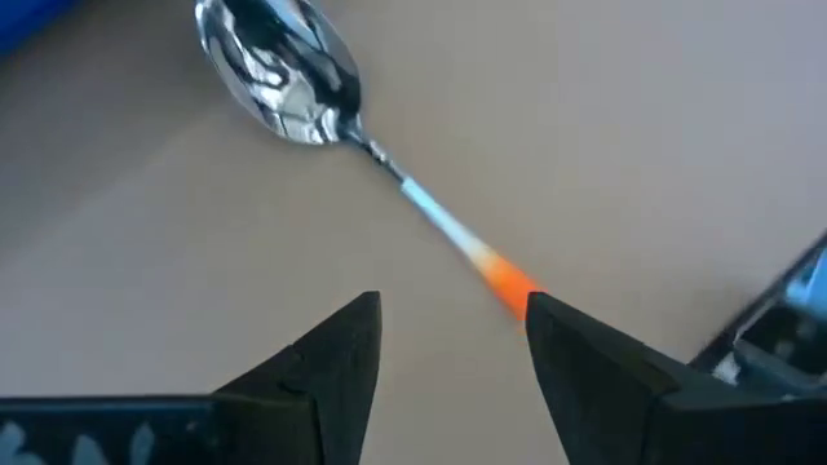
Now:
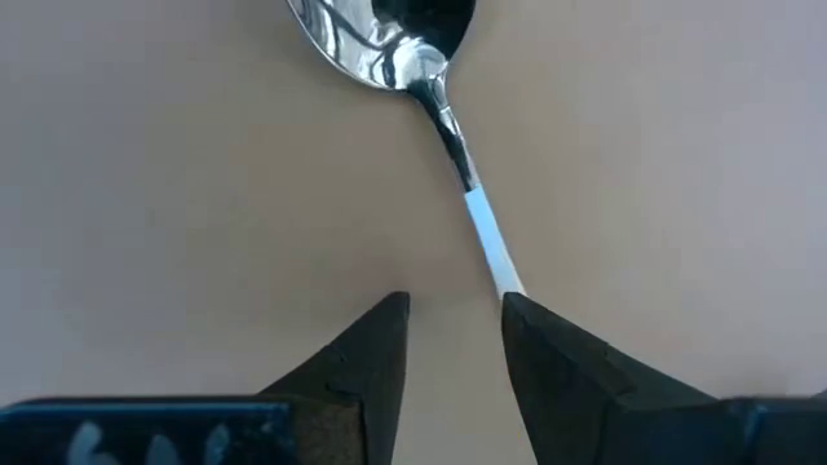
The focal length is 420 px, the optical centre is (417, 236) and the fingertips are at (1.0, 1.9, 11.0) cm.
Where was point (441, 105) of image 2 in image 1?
[368, 141]
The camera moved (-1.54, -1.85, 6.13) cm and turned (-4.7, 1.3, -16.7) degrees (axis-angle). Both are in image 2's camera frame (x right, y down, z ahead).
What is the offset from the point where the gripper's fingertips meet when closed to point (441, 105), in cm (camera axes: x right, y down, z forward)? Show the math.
In image 1: (368, 141)
Lens distortion: small
With the camera's turn undone = (368, 141) rotated by (4.7, -1.3, 16.7) degrees = (392, 92)
Disparity in x = 392 − 441 = -49 px
Pixels from centre = 392 − 417 = -25 px
Depth = (focal length × move right − pixels from centre × move ahead) / disparity = (420 × (-1.54) − (-25) × 6.13) / (-49) = (-646.8 − (-153.25)) / (-49) = -493.55 / (-49) = 10.1 cm
Right of the camera = (x − centre x) × depth / focal length = (441 − 417) × 10.1 / 420 = 0.6 cm
Down from the camera = (y − centre y) × depth / focal length = (105 − 236) × 10.1 / 420 = -3.2 cm
From the fingertips = (right, down, depth) − fingertips = (0.6, -3.2, 10.1) − (1.0, 1.9, 11.0) = (-0.4, -5.1, -0.9) cm
If I closed now, would that point be between the fingertips? no
